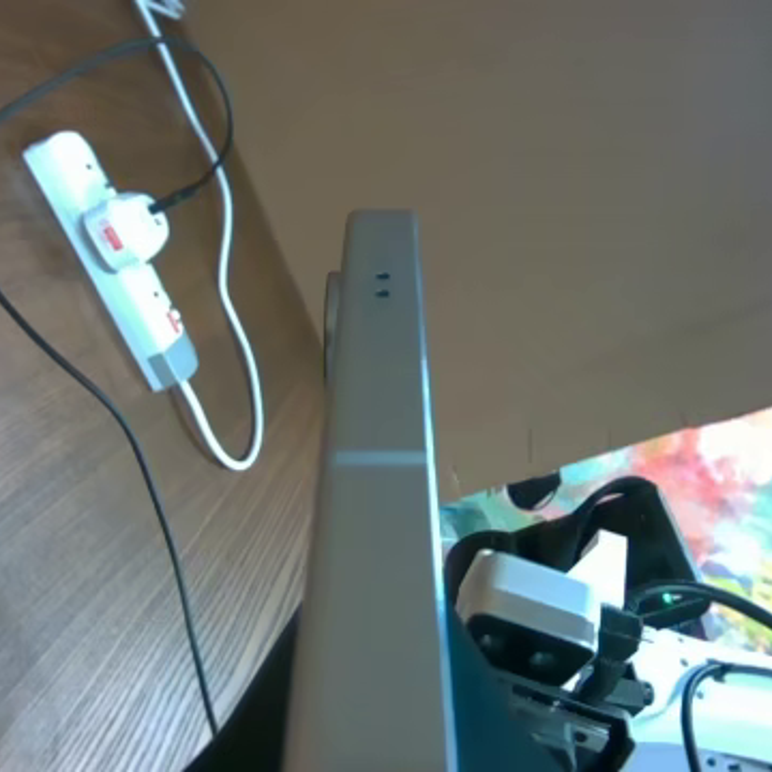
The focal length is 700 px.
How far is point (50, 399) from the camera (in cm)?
44.4
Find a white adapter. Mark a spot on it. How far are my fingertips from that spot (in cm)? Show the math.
Where the fingertips would meet: pixel (365, 633), depth ~ 9.5 cm
White adapter: pixel (116, 232), depth ~ 48.9 cm
Ahead = object depth - fingertip depth = 48.9 - 9.5 = 39.4 cm
Right of the fingertips ~ -17.9 cm
Down from the fingertips ~ -14.3 cm
Total distance = sqrt(ahead**2 + right**2 + down**2) = sqrt(39.4**2 + (-17.9)**2 + (-14.3)**2) = 45.6 cm
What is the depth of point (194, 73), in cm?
82.1
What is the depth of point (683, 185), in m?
0.82
